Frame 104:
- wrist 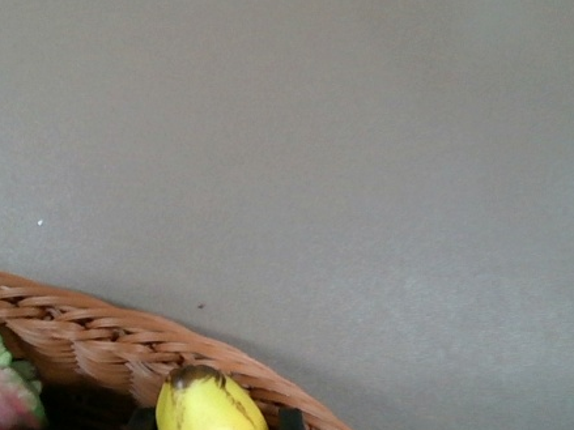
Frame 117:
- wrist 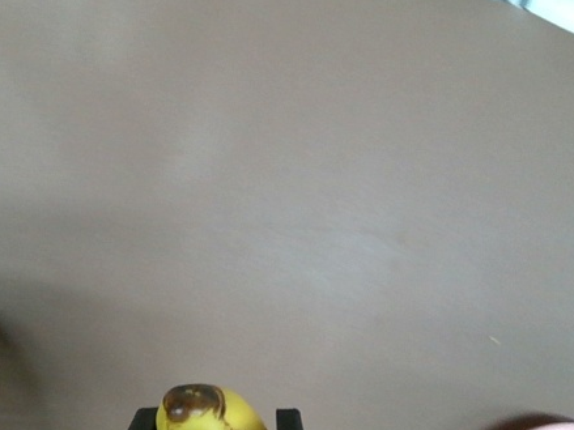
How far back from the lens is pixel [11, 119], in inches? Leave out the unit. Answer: 14.0
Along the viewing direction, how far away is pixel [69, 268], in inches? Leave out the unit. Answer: 14.2
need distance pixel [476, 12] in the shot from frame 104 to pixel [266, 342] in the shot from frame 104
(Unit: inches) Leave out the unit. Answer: 7.8
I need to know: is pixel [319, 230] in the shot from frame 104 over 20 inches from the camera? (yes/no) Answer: no
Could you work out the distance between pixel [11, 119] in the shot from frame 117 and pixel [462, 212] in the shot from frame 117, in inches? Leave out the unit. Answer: 14.1
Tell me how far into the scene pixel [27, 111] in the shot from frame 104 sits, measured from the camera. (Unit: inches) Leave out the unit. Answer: 9.3
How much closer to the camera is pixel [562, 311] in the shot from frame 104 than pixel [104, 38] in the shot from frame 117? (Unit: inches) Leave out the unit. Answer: 5.0
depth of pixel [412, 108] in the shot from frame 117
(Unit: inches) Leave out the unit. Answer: 16.7
